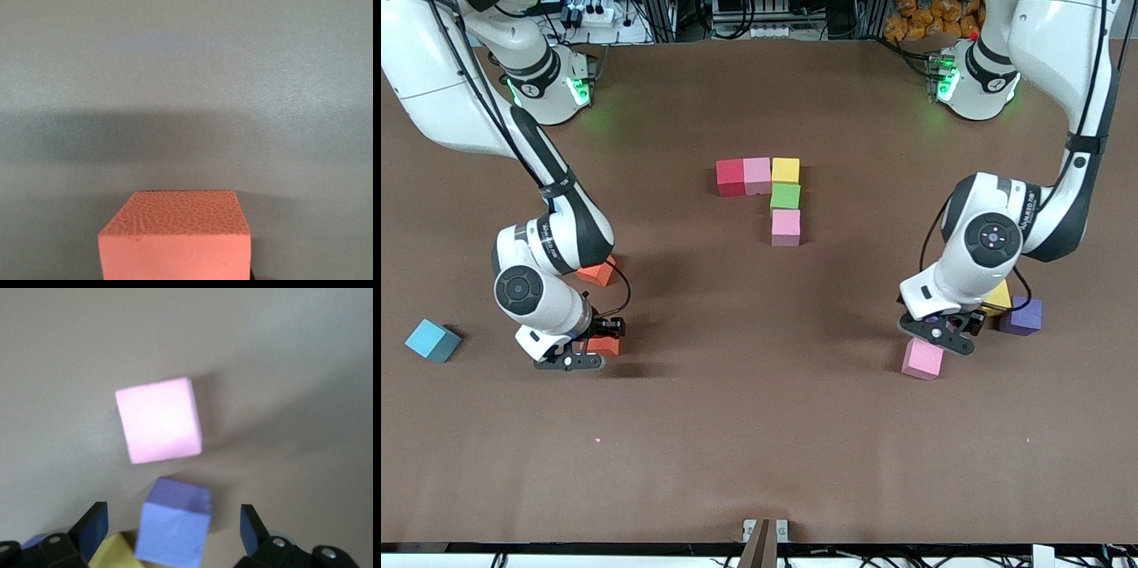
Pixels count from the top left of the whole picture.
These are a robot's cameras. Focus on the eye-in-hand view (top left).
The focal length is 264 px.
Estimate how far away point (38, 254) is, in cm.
16.7
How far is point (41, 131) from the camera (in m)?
0.15
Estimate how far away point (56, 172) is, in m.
0.16
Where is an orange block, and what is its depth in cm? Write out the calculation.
Pixel: (174, 242)
Edges: (98, 242), (250, 240)
Size in pixels = √((250 − 98)² + (242 − 240)²) = 152 px
Actual size ≈ 5.9 cm
Depth = focal length × actual size ÷ size in pixels = 264 × 5.9 ÷ 152 = 10.2 cm
